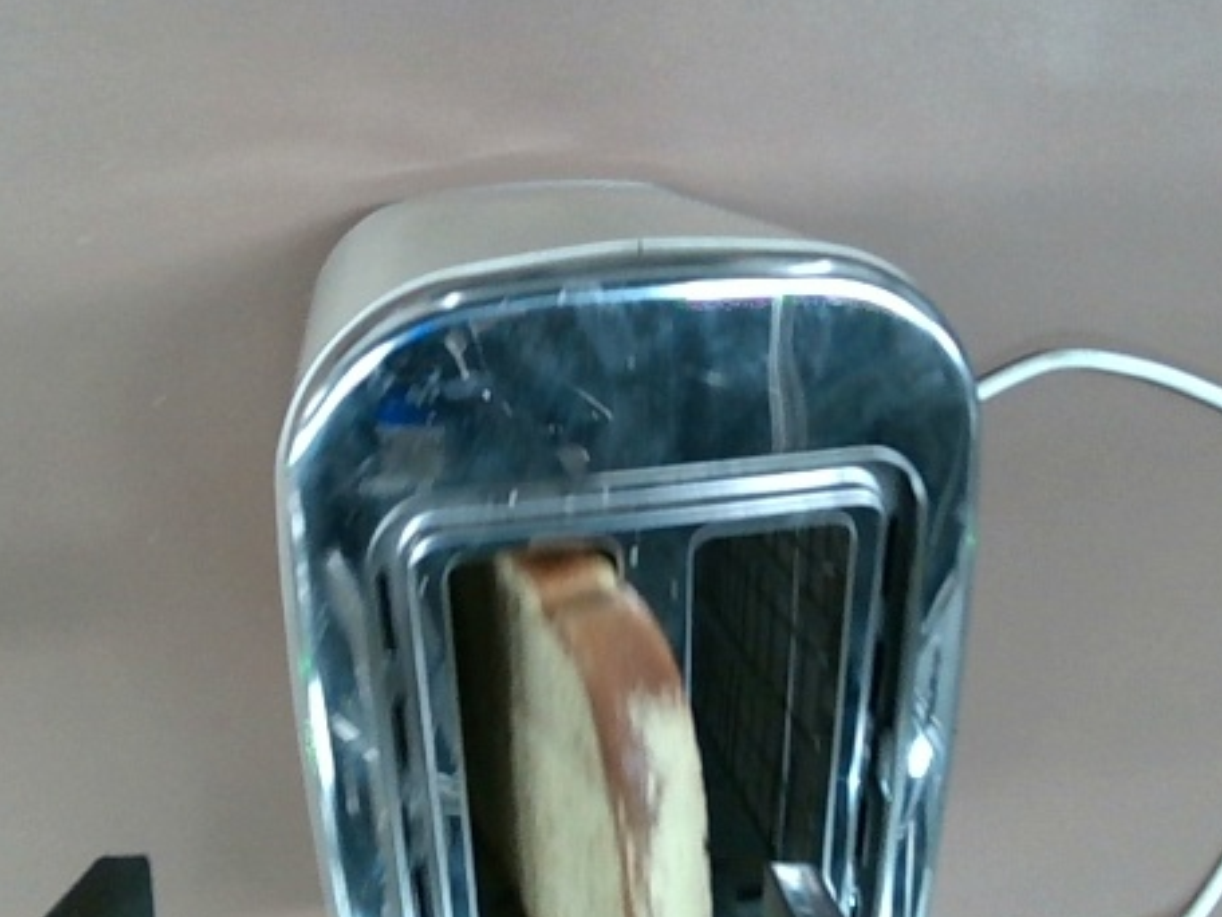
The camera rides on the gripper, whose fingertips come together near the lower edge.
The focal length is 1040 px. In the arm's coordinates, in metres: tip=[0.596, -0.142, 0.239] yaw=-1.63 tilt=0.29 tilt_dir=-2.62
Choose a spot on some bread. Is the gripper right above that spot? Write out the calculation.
Bread: pixel (604, 773)
Spot straight below the gripper: (436, 686)
Gap right in the picture ≈ 0.028 m
Gap up in the picture ≈ -0.001 m
Picture right, in the arm's axes = (cos(yaw), sin(yaw)) = (cos(-1.63), sin(-1.63)) = (-0.059, -0.998)
Picture up, in the arm's axes = (-sin(yaw), cos(yaw)) = (0.998, -0.059)
Move = gap right × picture right + gap up × picture up = 0.028 × (-0.059, -0.998) + (-0.001) × (0.998, -0.059) = (-0.003, -0.028) m
Goal = tip + move = (0.596, -0.142) + (-0.003, -0.028) = (0.593, -0.170) m
Distance to move = √((-0.003)² + (-0.028)²) = 0.028 m
Lined up (within 0.02 m)? 0.028 ≥ 0.02, so no
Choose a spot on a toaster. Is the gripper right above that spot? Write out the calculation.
Toaster: pixel (676, 384)
Spot straight below the gripper: (436, 686)
Gap right in the picture ≈ 0.049 m
Gap up in the picture ≈ 0.064 m
Picture right, in the arm's axes = (cos(yaw), sin(yaw)) = (cos(-1.63), sin(-1.63)) = (-0.059, -0.998)
Picture up, in the arm's axes = (-sin(yaw), cos(yaw)) = (0.998, -0.059)
Move = gap right × picture right + gap up × picture up = 0.049 × (-0.059, -0.998) + 0.064 × (0.998, -0.059) = (0.061, -0.053) m
Goal = tip + move = (0.596, -0.142) + (0.061, -0.053) = (0.657, -0.195) m
Distance to move = √(0.061² + (-0.053)²) = 0.081 m
Lined up (within 0.02 m)? 0.081 ≥ 0.02, so no
